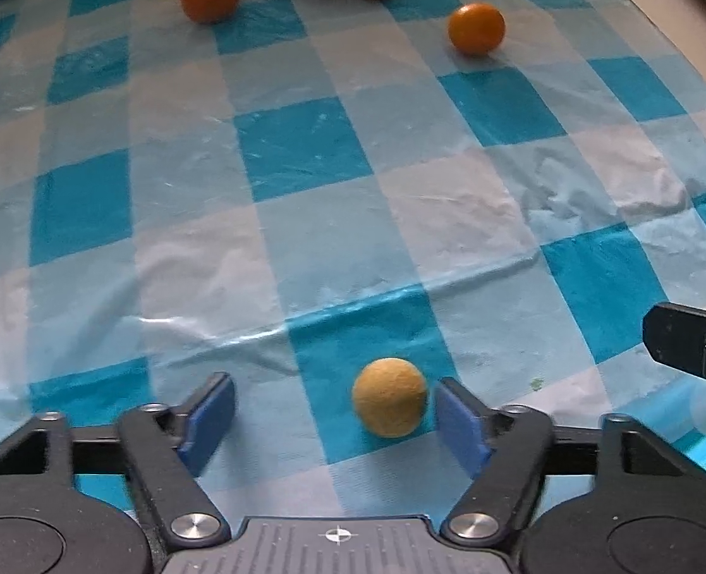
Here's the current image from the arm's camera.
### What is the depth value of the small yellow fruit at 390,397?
~0.151 meters

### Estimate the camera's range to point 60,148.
~0.215 meters

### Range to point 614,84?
~0.248 meters

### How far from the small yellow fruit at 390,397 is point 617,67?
~0.268 meters

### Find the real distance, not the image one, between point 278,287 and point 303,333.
~0.022 meters

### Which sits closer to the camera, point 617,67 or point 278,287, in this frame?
point 278,287

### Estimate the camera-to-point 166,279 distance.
~0.185 meters

